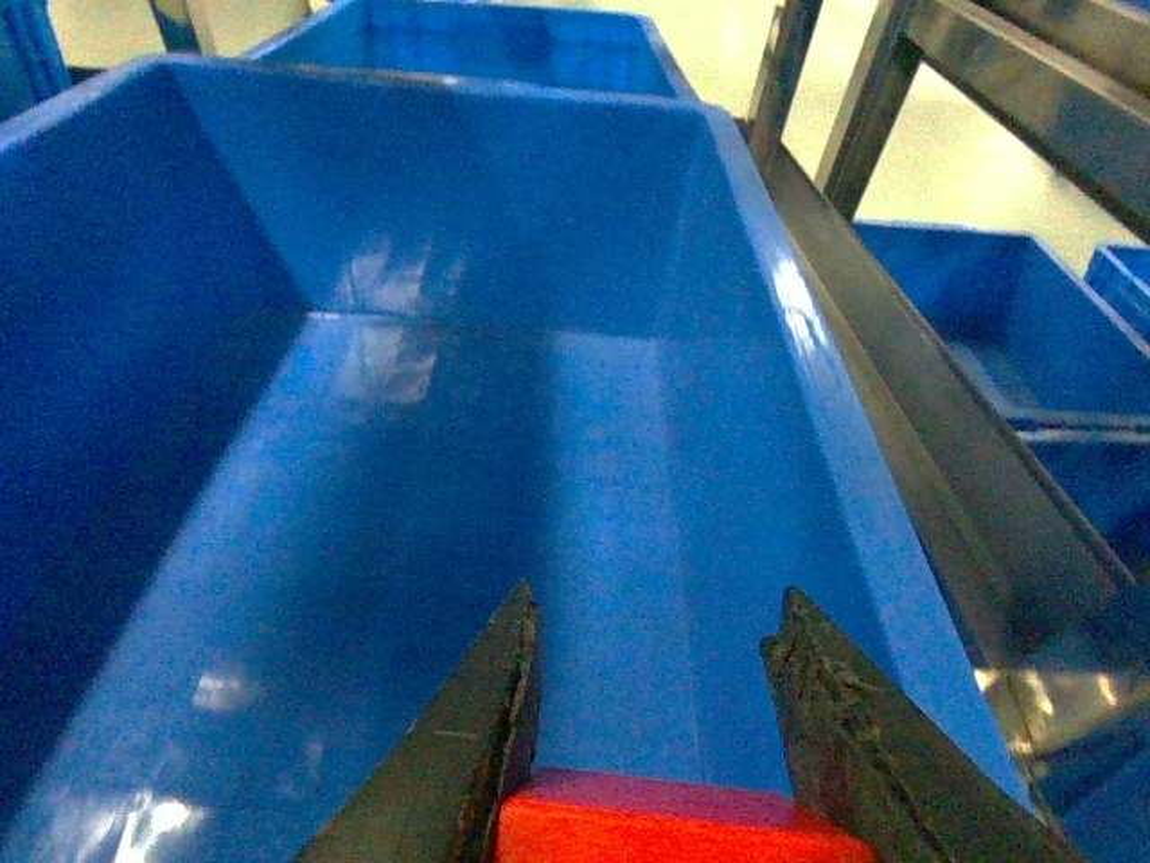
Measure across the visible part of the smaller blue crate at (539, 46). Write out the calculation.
Real span ≈ 32.9 cm
Edges: (300, 25), (672, 58)
Span in pixels = √((672 - 300)² + (58 - 25)²) = 373 px
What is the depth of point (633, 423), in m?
0.47
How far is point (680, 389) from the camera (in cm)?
43.8
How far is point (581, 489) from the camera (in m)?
0.42
